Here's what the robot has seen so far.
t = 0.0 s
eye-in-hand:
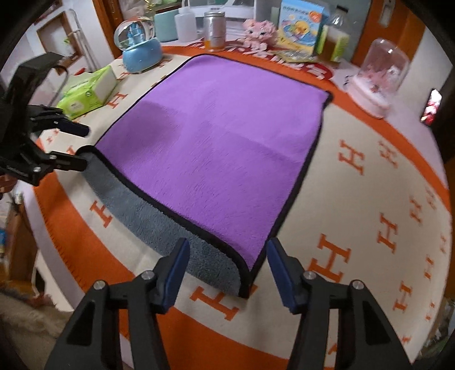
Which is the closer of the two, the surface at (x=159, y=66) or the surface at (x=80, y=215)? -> surface at (x=80, y=215)
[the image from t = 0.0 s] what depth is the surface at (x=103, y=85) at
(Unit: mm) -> 238
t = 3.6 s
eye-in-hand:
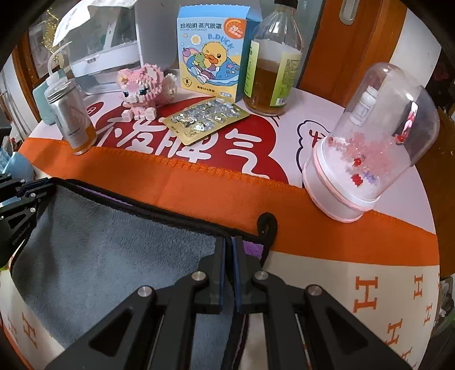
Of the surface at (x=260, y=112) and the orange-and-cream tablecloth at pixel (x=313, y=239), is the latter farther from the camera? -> No.
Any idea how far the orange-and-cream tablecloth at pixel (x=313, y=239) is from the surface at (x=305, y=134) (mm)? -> 169
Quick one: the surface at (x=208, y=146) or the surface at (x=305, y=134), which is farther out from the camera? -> surface at (x=305, y=134)
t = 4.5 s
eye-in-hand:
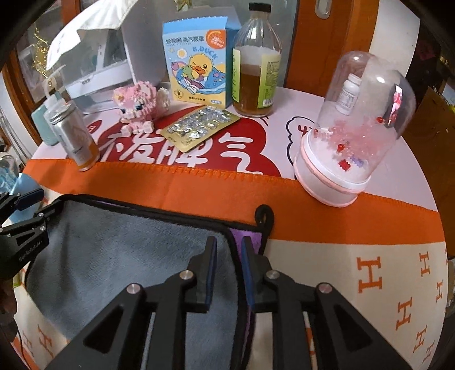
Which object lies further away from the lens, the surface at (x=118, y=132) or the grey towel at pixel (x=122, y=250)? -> surface at (x=118, y=132)
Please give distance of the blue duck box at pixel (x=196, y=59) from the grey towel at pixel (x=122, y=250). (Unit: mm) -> 294
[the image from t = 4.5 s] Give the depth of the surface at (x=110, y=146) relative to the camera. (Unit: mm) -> 244
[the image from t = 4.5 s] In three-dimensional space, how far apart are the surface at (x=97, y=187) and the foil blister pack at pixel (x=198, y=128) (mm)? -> 176
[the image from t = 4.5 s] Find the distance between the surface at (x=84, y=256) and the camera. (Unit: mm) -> 140
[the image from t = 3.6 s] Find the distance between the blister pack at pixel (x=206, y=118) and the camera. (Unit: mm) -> 229
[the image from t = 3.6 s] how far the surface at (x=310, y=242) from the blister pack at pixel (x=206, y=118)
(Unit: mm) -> 207
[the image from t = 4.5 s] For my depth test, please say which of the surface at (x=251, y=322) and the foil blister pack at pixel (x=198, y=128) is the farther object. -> foil blister pack at pixel (x=198, y=128)
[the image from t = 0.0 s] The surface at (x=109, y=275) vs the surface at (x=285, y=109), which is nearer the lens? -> surface at (x=109, y=275)
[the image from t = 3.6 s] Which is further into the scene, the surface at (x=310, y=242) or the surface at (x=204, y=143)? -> surface at (x=204, y=143)
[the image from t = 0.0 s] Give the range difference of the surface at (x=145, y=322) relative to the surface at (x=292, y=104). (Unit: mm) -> -181
